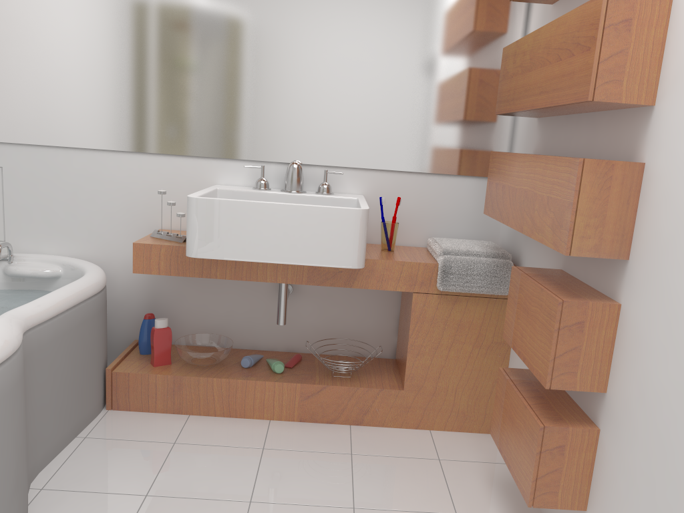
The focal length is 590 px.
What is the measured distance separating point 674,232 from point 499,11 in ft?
5.00

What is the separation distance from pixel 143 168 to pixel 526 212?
1.66m

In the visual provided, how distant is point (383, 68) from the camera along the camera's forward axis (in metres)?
2.52

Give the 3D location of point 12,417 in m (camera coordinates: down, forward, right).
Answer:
(0.41, 1.50, -0.84)

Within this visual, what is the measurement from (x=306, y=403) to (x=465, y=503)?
29.9 inches

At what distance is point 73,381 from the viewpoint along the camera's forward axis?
2.16m

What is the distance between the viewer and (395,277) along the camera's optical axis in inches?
92.1

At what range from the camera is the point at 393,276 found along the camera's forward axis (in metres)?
2.34

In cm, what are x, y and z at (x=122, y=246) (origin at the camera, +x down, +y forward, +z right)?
(-5, 267, -99)

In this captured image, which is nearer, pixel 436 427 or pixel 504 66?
pixel 504 66

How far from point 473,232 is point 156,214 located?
1424 millimetres

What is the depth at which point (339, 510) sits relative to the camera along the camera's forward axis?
6.20 feet

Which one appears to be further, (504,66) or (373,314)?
(373,314)

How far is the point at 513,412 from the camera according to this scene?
182cm

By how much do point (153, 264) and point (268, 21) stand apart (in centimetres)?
111

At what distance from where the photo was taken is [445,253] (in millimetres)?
2335

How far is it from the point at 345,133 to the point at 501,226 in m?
0.81

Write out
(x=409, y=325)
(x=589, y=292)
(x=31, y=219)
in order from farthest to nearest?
(x=31, y=219) → (x=409, y=325) → (x=589, y=292)

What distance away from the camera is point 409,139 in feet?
8.46

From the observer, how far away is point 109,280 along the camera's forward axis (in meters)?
2.70

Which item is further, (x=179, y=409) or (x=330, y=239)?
(x=179, y=409)

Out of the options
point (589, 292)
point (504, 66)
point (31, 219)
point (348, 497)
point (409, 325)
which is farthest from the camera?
point (31, 219)

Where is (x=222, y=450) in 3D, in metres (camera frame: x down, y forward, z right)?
(0.72, 2.19, -0.44)
